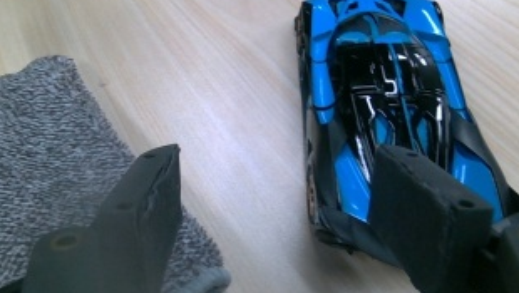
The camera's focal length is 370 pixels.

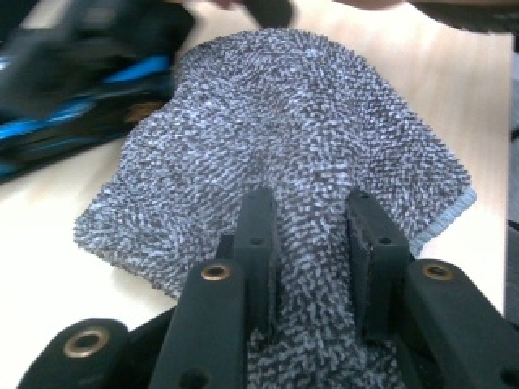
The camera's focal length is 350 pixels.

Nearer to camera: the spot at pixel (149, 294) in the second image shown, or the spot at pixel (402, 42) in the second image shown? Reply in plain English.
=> The spot at pixel (149, 294) in the second image shown, by the look of it.
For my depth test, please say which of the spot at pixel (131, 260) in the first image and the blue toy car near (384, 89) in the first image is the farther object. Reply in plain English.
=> The farther one is the blue toy car near (384, 89) in the first image.
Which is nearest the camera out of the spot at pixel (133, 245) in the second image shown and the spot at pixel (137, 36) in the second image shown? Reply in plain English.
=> The spot at pixel (133, 245) in the second image shown is the nearer one.
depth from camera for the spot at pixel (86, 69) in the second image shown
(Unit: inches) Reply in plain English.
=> I'd say 5.6 inches.
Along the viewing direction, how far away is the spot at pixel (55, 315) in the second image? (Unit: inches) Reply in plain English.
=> Roughly 5.5 inches.
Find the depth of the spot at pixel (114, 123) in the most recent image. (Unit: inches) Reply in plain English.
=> Estimated at 6.8 inches.
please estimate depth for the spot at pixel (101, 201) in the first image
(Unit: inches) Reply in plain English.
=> That's 5.1 inches.
